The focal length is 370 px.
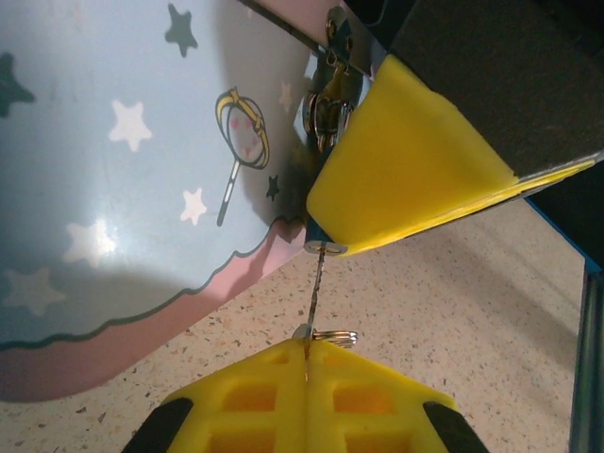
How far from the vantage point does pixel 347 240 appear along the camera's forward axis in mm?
89

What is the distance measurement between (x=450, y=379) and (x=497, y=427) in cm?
4.2

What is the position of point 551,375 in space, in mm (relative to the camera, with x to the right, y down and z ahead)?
(215, 129, 313)

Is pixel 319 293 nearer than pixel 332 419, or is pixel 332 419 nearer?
pixel 332 419

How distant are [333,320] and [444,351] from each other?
96mm

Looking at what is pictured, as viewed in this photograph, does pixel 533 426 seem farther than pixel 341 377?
Yes

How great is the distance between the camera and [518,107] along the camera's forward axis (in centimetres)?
6.9

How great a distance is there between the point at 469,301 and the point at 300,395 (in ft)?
0.98

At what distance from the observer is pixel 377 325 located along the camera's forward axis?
0.797ft

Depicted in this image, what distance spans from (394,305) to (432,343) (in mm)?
37

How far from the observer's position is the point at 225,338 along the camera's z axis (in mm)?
182

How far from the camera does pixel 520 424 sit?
253 mm

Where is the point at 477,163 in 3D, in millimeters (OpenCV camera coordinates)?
(34, -12, 70)

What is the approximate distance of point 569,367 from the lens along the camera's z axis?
1.106 ft

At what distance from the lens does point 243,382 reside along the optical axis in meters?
0.07

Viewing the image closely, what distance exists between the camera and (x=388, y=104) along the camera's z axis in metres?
0.07

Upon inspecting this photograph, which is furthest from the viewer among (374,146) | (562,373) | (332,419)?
(562,373)
